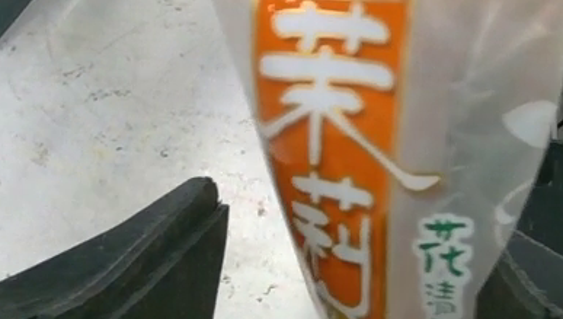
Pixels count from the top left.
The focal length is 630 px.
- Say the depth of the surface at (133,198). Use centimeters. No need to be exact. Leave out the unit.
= 44
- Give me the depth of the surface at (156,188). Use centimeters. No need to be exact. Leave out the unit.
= 45
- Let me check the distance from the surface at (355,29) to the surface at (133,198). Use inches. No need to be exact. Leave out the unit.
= 15
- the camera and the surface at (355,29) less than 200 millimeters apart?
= Yes.
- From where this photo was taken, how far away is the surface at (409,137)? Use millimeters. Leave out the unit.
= 73
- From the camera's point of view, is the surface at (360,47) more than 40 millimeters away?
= Yes.
